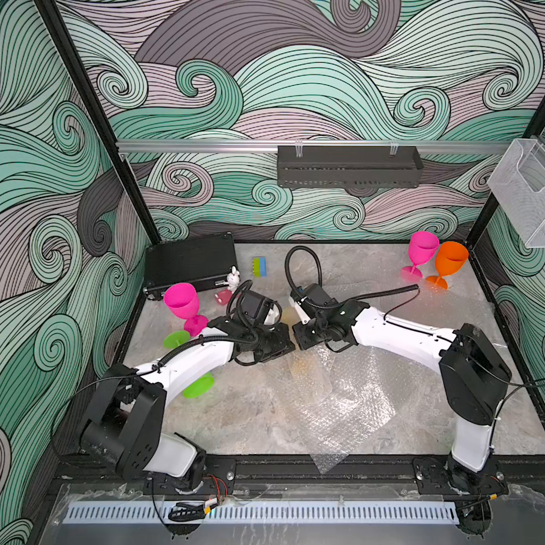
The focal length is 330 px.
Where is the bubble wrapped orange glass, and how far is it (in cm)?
(451, 256), 99.4 cm
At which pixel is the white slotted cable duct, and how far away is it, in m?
(438, 511), 0.708 m
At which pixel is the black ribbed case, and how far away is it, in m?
(206, 260), 1.197 m
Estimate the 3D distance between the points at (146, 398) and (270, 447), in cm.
46.2
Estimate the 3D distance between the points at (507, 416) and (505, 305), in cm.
37.9
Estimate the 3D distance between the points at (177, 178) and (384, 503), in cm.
105.9
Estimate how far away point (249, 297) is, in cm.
70.2
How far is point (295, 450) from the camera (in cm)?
78.7
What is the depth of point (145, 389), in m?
0.450
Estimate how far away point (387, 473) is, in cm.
76.0
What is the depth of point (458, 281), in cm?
111.8
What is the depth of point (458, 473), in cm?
65.2
